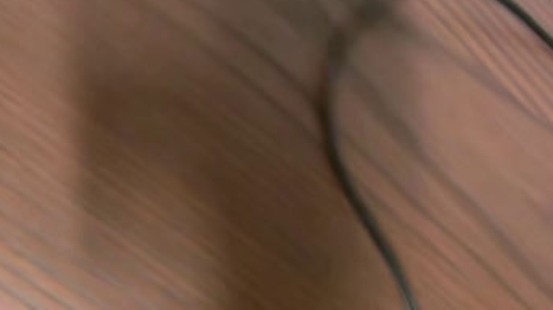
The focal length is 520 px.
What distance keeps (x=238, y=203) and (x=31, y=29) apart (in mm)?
116

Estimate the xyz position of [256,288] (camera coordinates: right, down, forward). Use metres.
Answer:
(-0.009, 0.061, 0.234)

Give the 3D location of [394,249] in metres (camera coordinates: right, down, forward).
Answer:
(0.058, 0.047, 0.261)

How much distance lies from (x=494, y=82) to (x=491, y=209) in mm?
69

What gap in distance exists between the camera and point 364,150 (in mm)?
264

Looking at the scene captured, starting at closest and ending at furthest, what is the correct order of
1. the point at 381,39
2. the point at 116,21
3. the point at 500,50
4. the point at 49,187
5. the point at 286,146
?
1. the point at 49,187
2. the point at 116,21
3. the point at 286,146
4. the point at 381,39
5. the point at 500,50

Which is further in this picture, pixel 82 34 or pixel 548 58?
pixel 548 58

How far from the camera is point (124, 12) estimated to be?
233 mm

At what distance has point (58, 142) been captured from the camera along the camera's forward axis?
0.214 m

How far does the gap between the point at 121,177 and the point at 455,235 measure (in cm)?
17.0

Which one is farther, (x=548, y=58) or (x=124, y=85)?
(x=548, y=58)

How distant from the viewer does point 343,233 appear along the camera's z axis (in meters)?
0.254

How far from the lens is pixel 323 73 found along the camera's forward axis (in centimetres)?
26.4

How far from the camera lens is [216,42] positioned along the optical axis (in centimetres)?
24.6

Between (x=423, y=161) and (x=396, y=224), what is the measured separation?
0.118 ft

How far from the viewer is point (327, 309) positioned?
244 mm

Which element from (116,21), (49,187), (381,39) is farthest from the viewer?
(381,39)

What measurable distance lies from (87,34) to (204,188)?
0.084 meters

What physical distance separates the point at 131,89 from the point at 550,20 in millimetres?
241

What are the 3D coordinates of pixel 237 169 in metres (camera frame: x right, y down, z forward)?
(-0.019, 0.007, 0.240)

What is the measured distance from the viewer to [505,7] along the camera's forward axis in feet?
1.010

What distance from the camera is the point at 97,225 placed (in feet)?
0.701
